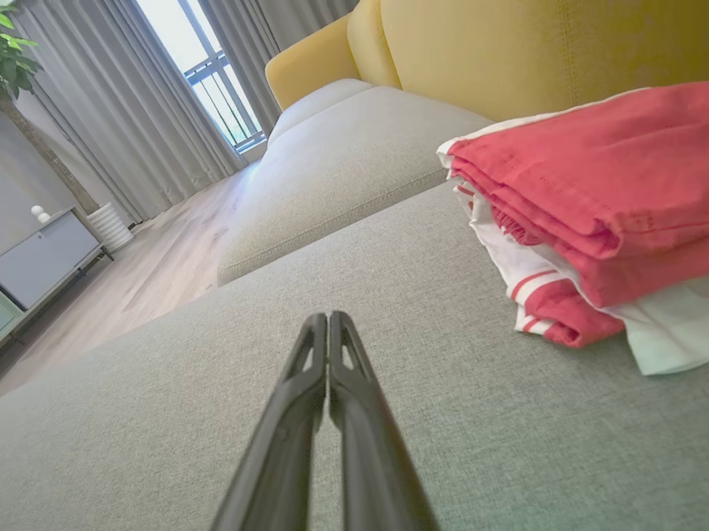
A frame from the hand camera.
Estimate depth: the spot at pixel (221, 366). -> 267 mm
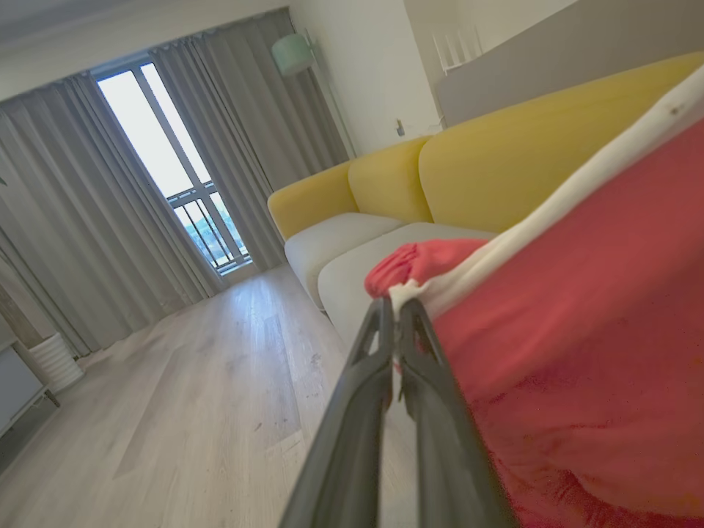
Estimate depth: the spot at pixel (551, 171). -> 850 mm
